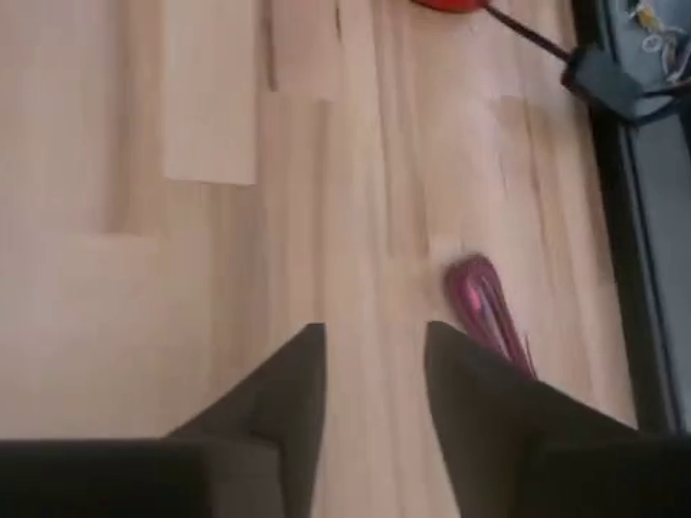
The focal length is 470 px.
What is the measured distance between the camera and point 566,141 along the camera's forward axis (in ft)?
1.084

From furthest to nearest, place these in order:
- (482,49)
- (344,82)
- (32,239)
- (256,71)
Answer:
(482,49)
(344,82)
(256,71)
(32,239)

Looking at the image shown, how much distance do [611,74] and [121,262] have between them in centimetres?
31.3

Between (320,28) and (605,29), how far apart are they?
0.760ft

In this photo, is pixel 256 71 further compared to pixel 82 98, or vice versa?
pixel 256 71

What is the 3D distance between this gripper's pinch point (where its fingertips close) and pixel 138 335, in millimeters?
120

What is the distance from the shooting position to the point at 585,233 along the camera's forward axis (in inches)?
12.63

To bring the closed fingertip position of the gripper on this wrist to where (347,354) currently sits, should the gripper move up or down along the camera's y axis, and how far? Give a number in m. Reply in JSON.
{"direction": "down", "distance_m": 0.027}

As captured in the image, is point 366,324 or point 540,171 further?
point 540,171

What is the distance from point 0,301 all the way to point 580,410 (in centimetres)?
18.9

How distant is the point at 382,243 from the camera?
0.806ft

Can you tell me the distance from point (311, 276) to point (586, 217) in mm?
212

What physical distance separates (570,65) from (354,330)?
0.724 feet

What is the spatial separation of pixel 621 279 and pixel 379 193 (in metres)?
0.192

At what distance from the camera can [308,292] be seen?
0.728 ft

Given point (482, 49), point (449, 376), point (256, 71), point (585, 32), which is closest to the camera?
point (449, 376)

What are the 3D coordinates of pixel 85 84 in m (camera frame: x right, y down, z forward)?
(-0.110, -0.074, 0.194)

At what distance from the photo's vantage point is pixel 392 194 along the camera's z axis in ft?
0.834

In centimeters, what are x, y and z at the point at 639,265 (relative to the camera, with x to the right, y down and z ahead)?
(19.7, 0.4, 31.4)

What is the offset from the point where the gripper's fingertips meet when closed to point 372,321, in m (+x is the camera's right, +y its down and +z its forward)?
(0.005, 0.012, 0.125)

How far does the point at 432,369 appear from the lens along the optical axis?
0.330 feet

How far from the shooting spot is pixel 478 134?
0.293 m

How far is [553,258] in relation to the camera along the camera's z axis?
0.302 m

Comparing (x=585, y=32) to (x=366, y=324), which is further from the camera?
(x=585, y=32)

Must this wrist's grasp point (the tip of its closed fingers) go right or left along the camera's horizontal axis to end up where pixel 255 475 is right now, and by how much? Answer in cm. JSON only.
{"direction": "left", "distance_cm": 1.7}

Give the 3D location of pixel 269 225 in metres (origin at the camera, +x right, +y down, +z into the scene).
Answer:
(-0.036, -0.016, 0.220)

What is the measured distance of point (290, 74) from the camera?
0.787 feet
